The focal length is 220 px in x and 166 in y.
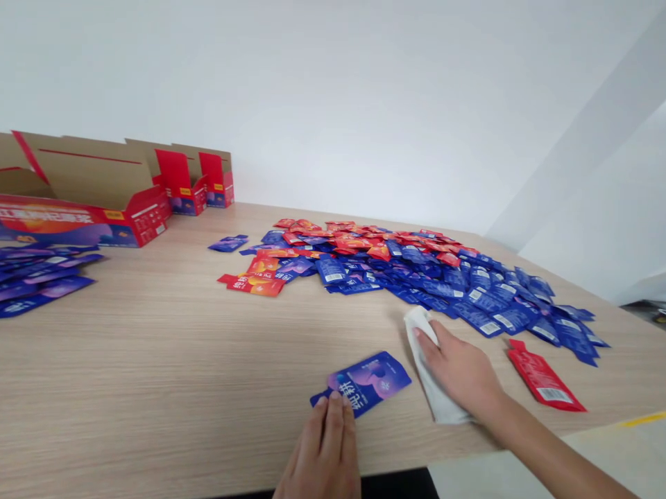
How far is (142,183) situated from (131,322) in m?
0.491

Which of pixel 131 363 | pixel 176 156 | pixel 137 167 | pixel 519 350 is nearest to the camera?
pixel 131 363

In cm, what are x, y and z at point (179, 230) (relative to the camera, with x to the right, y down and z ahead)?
(-47.3, -8.0, 70.1)

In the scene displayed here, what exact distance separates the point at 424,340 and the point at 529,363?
0.223 m

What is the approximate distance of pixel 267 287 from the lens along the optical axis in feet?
1.522

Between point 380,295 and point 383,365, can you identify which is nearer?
point 383,365

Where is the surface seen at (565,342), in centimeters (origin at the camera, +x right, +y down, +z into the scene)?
(49.1, 26.1, 42.6)

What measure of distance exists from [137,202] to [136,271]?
0.217 m

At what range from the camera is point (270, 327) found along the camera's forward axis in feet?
1.227

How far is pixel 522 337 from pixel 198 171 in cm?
118.5

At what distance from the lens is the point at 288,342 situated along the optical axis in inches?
13.75

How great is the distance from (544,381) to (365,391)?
300 millimetres

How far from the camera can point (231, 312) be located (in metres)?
0.396

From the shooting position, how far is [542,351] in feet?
1.291

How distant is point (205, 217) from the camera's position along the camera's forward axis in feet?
2.767

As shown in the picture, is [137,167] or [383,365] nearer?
[383,365]

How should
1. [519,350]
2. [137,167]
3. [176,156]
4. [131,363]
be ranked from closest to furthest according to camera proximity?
[131,363]
[519,350]
[137,167]
[176,156]

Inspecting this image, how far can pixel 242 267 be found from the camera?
0.529 metres

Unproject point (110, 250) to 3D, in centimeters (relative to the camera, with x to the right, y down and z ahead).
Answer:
(-53.0, 0.4, 54.7)

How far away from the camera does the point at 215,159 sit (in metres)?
0.825

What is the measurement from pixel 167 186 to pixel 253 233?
13.12 inches

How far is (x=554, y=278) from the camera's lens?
2.364 ft

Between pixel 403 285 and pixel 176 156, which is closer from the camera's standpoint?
pixel 403 285
